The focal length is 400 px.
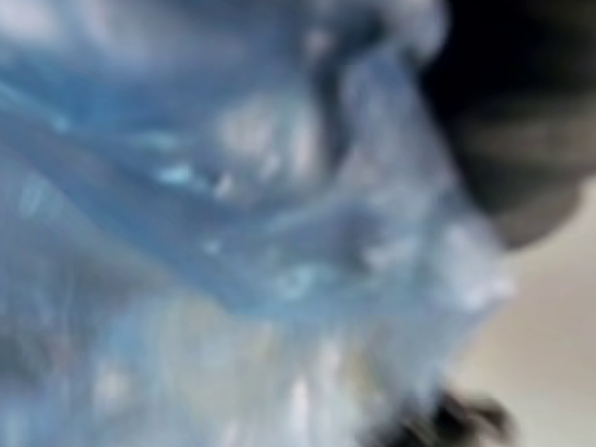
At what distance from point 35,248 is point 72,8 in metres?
0.06

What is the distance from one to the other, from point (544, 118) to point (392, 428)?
0.09 m

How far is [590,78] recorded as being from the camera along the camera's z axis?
10.1 cm

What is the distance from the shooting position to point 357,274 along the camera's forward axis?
0.13m

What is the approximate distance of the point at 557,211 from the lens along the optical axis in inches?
4.98

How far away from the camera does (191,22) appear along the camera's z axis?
104 millimetres

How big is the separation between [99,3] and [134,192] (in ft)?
0.15

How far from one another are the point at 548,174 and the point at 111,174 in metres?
0.12

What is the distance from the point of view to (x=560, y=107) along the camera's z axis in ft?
0.34

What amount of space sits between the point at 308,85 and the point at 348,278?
5.8cm

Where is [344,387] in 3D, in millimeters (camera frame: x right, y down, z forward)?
(15, 53, 130)

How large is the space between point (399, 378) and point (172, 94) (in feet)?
0.35

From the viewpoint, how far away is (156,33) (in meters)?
0.10

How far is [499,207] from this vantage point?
0.407ft

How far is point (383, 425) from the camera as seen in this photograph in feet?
0.39

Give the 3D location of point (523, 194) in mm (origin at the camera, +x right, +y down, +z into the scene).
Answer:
(64, -8, 119)

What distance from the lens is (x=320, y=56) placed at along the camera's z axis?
0.11 m

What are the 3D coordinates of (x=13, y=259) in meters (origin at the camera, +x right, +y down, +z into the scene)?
(-0.077, 0.010, 0.107)
